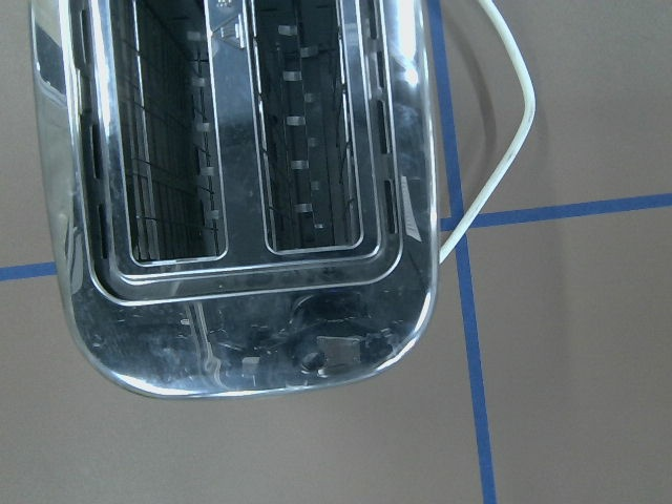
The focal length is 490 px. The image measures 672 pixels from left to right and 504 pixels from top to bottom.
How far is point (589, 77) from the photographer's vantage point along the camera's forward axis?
369 mm

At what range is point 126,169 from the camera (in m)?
0.193

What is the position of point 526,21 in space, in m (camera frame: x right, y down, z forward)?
(0.144, -0.176, 0.368)

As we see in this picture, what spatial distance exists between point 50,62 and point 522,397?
361 millimetres

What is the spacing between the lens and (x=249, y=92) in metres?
0.188

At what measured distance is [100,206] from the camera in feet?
0.624

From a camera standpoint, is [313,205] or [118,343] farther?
[313,205]

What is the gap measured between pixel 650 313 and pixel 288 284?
1.044 ft

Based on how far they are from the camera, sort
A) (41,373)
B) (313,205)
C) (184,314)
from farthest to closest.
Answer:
(41,373)
(313,205)
(184,314)

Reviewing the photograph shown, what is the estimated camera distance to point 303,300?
188 millimetres

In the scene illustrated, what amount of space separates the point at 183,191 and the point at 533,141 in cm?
25.8

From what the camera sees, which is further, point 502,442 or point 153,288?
point 502,442

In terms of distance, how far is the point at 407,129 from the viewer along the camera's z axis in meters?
0.189

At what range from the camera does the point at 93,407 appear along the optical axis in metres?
0.370

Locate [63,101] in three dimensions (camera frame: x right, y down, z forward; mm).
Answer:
(-106, -59, 189)

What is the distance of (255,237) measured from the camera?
18.7cm

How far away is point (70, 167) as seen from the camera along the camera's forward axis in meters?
0.188

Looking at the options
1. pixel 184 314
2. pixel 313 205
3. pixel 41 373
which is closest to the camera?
pixel 184 314

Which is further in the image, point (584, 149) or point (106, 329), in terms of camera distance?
point (584, 149)

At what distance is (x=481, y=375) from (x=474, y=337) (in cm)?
2.9

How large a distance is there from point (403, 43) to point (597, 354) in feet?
0.974

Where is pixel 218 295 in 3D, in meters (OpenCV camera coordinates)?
(-0.045, 0.016, 0.187)

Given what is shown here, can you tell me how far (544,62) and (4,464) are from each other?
0.513m
